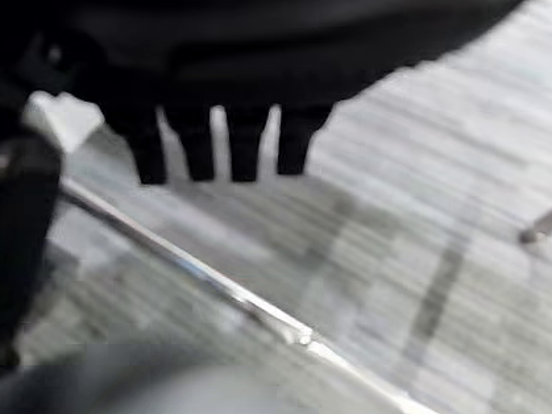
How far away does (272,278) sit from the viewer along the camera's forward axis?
64.0 cm

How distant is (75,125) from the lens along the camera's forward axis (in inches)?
26.16

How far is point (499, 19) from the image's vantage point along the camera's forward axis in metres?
0.07

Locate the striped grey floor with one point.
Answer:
[470,201]

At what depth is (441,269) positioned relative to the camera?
0.67 metres

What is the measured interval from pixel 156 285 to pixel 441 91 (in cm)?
66.6

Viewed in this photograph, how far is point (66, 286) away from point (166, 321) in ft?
0.55

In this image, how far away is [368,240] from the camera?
0.68m

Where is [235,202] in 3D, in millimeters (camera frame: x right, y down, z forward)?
(-70, -9, 703)

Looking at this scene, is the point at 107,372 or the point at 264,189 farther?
the point at 264,189

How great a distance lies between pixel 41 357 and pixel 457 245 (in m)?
0.66

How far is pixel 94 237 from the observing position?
63.7cm

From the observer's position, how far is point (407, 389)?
22.97 inches

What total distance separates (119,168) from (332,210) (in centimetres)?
39.6

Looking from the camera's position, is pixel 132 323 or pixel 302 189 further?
pixel 302 189

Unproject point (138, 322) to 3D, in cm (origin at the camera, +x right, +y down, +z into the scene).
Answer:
(-20.2, 17.0, 58.5)

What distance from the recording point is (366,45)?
0.06 metres
